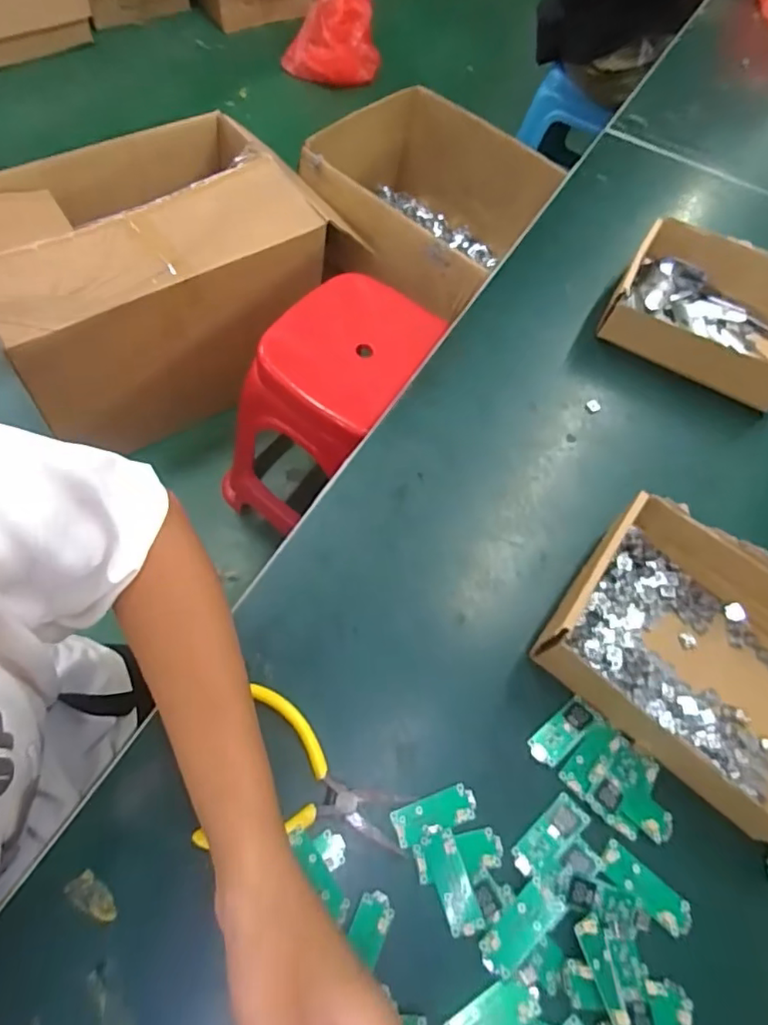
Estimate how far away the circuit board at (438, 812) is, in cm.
34.1
